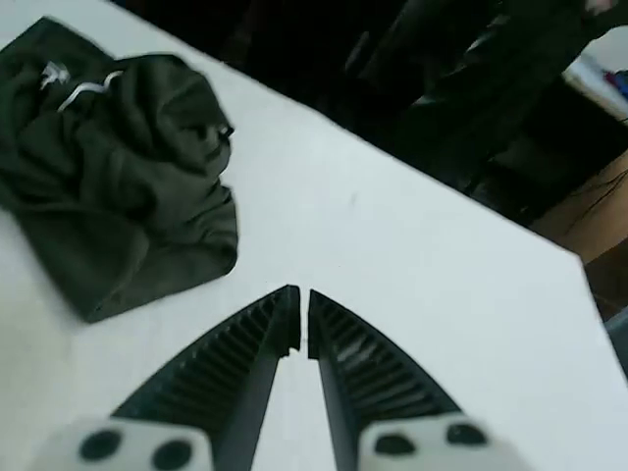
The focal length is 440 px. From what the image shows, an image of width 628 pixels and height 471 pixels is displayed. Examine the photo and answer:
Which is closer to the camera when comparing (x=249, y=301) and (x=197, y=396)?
(x=197, y=396)

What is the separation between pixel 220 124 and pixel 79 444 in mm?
295

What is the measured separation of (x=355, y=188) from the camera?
431 millimetres

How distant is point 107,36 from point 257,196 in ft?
0.643

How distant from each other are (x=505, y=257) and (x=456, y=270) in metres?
0.096

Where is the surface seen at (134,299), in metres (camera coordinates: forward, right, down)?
(0.253, -0.107, 0.036)

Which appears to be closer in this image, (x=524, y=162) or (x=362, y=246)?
(x=362, y=246)

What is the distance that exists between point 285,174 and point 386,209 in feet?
0.360

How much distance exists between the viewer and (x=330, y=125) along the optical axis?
47.8 centimetres

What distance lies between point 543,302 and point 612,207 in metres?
1.322

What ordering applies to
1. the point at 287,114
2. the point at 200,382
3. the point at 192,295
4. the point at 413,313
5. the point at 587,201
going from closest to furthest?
the point at 200,382 → the point at 192,295 → the point at 413,313 → the point at 287,114 → the point at 587,201

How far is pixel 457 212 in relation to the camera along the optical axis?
50.4 cm

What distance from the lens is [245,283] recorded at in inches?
11.89

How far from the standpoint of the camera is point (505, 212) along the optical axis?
198.2 centimetres

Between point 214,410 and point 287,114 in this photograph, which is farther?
point 287,114

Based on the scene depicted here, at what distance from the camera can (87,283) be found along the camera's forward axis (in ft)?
0.782

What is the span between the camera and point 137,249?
0.811 feet

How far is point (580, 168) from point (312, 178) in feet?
5.698

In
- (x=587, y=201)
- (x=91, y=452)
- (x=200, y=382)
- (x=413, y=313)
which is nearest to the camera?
(x=91, y=452)

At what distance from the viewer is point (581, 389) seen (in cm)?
42.3

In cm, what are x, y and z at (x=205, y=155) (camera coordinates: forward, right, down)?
(31.6, -8.4, -5.7)

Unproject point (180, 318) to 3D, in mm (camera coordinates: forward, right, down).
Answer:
(263, -85, 49)

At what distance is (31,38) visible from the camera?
1.093ft
